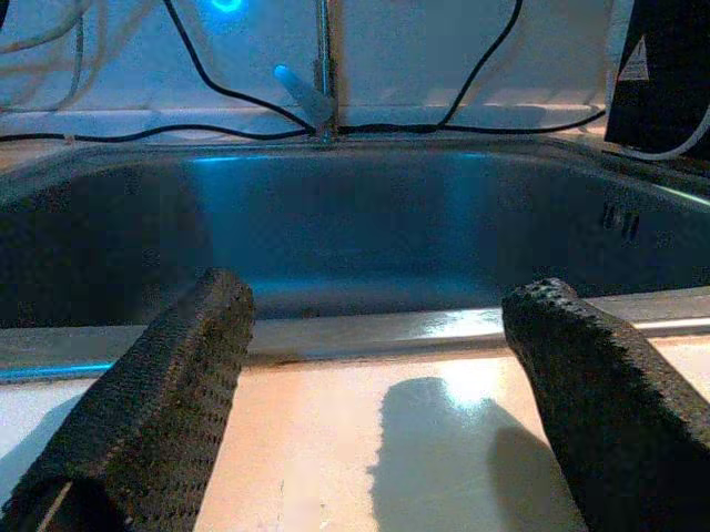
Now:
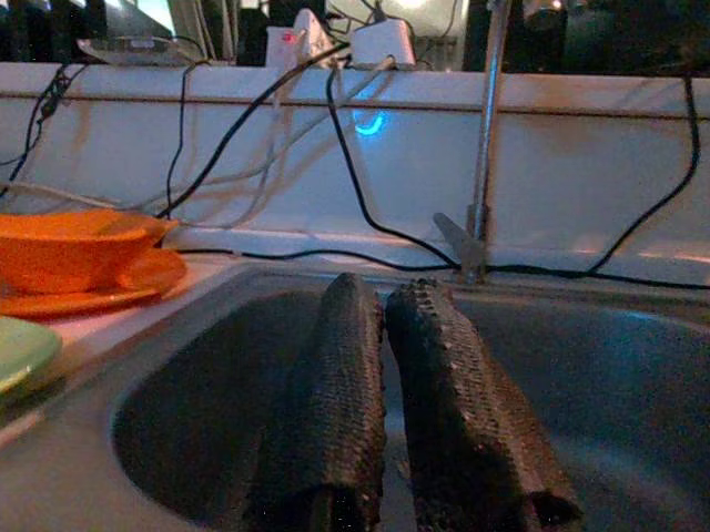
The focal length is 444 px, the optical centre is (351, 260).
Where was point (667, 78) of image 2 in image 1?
out of view
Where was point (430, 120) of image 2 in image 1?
out of view
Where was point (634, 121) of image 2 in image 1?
out of view
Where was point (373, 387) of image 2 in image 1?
on the gripper
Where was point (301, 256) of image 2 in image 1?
[146, 135]
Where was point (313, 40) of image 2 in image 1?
out of view
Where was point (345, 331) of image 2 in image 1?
on the gripper
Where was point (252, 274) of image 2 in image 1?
[86, 154]
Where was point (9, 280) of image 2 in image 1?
out of view
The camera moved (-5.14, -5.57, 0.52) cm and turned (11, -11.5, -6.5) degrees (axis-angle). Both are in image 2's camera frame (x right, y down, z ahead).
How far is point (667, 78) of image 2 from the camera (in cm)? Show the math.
Same point in image 1: out of view, so can't triangulate
Depth ~ 46.2 cm
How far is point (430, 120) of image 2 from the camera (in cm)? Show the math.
Same point in image 1: out of view, so can't triangulate
Depth ~ 51.4 cm
